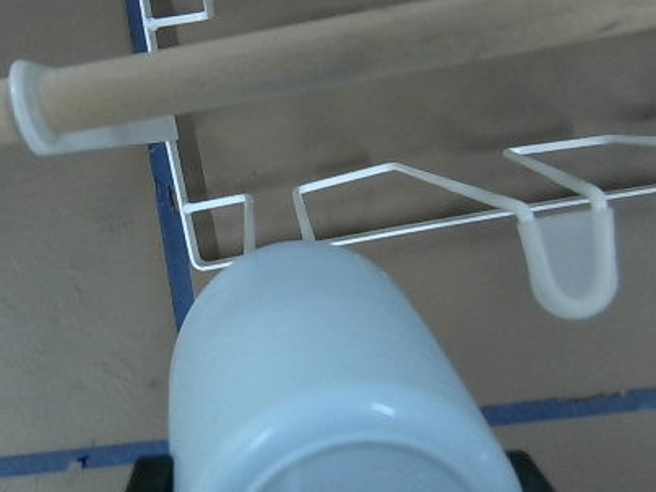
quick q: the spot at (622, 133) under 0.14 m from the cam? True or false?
false
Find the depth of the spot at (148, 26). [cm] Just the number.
30.7
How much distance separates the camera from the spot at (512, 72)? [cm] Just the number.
31.5
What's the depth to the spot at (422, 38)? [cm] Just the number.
14.6
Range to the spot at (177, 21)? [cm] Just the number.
30.8
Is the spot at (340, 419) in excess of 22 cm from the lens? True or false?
false
